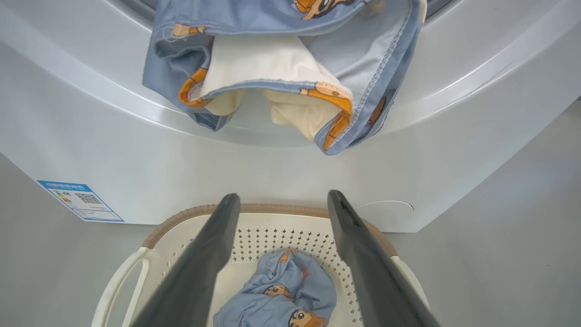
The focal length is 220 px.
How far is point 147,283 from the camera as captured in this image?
0.218 m

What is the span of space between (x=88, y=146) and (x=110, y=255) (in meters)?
0.240

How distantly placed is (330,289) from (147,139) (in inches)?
12.03

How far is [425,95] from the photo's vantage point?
0.200 meters

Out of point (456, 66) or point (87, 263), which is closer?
point (456, 66)

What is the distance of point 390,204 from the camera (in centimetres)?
32.8

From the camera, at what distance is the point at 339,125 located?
117 mm

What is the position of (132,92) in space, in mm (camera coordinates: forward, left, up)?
(193, 139, 58)

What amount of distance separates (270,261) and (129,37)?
0.308m

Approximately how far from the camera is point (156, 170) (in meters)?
0.246

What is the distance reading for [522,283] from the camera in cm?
38.6

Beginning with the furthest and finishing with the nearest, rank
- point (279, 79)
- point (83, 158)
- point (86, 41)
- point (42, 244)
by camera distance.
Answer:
1. point (42, 244)
2. point (83, 158)
3. point (86, 41)
4. point (279, 79)

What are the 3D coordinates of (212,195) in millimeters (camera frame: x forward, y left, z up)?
(289, 100, -49)

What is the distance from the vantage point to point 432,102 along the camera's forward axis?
0.659ft

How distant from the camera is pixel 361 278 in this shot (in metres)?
0.067

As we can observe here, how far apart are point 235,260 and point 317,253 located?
5.09 inches

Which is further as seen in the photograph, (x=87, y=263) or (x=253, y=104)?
(x=87, y=263)
